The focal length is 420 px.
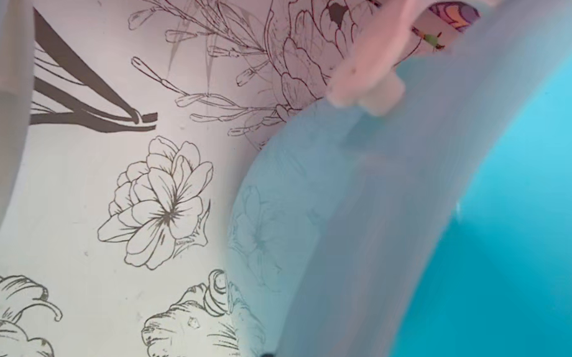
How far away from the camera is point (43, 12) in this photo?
0.205m

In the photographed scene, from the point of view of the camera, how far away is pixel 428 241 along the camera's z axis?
0.061 meters

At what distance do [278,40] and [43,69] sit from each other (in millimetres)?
125

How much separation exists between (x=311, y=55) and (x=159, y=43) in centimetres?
9.1

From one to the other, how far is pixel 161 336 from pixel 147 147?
9.4 cm

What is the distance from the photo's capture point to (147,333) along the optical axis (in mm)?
229

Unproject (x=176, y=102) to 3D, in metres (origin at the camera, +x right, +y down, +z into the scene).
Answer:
(-0.059, -0.040, 0.230)

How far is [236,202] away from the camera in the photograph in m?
0.242

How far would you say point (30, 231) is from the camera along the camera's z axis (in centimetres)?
20.7

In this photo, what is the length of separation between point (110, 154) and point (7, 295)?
0.245 ft

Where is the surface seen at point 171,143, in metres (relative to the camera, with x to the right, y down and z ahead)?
(-0.061, -0.019, 0.230)

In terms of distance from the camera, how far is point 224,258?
243 millimetres

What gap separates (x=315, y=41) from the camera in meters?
0.261

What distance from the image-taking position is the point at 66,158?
21.1cm

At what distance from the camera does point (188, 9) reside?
0.230 m

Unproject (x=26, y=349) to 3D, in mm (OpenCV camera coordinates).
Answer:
(-121, 74, 209)
